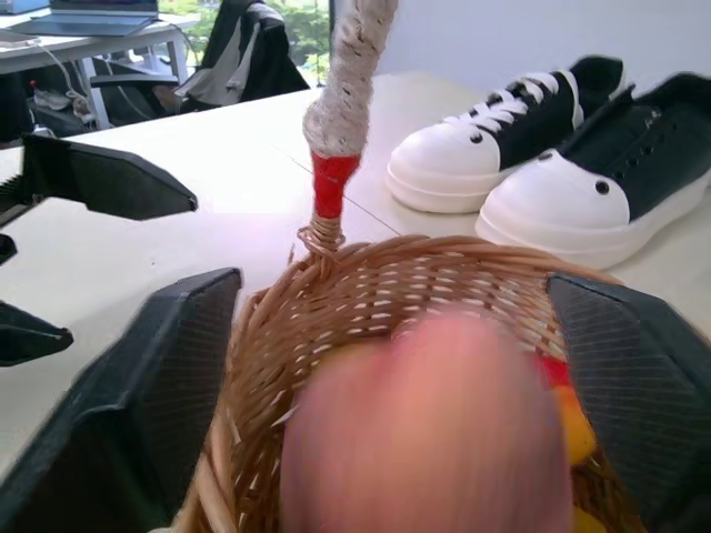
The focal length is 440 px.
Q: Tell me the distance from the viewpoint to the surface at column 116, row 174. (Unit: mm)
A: 196 mm
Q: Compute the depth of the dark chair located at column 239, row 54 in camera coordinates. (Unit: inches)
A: 44 in
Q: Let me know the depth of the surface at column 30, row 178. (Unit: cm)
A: 20 cm
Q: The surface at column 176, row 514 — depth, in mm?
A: 68 mm
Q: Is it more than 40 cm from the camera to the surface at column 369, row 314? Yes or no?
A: no
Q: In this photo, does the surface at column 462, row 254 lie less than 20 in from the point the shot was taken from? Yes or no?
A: yes
